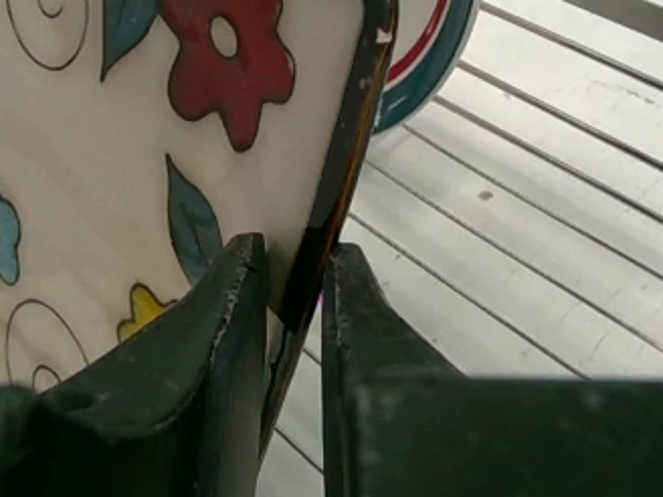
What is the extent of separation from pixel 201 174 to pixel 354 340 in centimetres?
7.3

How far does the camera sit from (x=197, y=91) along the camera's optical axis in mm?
152

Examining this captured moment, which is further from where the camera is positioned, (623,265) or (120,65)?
(623,265)

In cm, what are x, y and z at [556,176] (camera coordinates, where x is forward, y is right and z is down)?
(38.5, 11.0, -3.5)

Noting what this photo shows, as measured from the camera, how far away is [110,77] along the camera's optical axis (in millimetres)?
168

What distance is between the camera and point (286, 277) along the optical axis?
147 millimetres

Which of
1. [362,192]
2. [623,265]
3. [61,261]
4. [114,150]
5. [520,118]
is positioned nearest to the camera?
[114,150]

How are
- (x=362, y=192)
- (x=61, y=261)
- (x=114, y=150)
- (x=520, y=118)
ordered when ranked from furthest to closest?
(x=520, y=118) > (x=362, y=192) > (x=61, y=261) > (x=114, y=150)

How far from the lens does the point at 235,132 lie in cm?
14.8

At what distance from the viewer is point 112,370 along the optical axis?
0.09 meters

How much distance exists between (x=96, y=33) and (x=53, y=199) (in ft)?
0.15

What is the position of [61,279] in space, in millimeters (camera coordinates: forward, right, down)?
(202, -68, 8)

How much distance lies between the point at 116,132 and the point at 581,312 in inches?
9.12

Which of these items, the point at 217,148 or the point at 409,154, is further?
the point at 409,154

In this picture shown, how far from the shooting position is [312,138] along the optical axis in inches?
5.37

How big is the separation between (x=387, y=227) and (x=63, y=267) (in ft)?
0.64

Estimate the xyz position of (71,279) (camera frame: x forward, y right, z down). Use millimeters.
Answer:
(199, -65, 8)

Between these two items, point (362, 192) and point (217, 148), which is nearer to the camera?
point (217, 148)

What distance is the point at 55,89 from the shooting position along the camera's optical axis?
0.595 feet

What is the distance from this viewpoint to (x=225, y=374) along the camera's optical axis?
9.2 cm

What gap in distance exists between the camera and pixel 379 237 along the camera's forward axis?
0.37m

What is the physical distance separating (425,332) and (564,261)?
73 millimetres

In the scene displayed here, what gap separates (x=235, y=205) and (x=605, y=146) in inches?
11.49
